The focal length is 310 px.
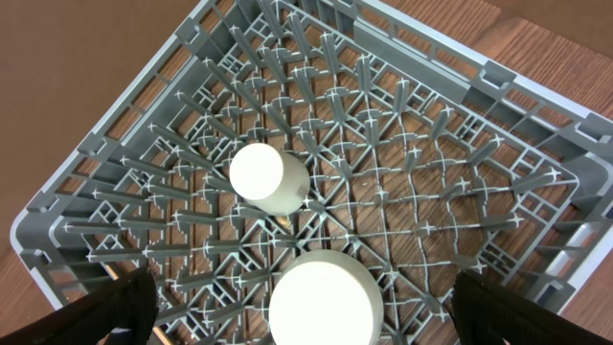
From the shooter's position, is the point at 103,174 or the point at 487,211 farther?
the point at 103,174

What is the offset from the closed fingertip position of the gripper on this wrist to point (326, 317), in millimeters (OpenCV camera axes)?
(21, 98, 186)

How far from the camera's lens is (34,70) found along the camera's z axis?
0.378 meters

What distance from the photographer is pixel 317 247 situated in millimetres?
378

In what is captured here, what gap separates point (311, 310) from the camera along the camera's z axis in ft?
0.936

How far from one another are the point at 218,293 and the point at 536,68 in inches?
19.16

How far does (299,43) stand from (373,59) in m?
0.099

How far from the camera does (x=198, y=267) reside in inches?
16.56

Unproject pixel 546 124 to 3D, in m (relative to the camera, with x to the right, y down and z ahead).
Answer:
(0.241, -0.047, 0.305)

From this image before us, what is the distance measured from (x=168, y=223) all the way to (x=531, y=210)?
1.467 ft

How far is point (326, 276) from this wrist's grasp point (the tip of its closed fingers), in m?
0.206

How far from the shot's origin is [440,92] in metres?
0.377

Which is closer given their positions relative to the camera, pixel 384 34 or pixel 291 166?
pixel 291 166

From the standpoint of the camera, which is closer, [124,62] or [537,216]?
[537,216]

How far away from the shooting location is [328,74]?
0.425 metres

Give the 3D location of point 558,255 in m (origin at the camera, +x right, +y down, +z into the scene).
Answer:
(0.232, 0.077, 0.280)

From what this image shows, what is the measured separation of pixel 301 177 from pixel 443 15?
0.990ft

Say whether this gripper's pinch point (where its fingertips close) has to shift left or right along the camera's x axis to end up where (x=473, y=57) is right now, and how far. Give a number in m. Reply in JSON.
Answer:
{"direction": "right", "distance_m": 0.164}

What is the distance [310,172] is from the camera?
0.404 m

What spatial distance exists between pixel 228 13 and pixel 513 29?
37.6 centimetres

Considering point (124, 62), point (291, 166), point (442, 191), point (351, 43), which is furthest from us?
point (124, 62)

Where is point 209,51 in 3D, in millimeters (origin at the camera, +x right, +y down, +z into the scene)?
(-134, -170, 439)

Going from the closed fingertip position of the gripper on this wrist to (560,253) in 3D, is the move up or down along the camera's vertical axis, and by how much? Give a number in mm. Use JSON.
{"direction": "down", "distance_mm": 40}

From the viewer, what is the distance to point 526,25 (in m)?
0.392

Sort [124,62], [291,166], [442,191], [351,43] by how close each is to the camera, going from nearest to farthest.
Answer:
[291,166], [442,191], [351,43], [124,62]

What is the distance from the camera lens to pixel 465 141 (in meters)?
0.369

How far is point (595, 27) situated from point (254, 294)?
19.85 inches
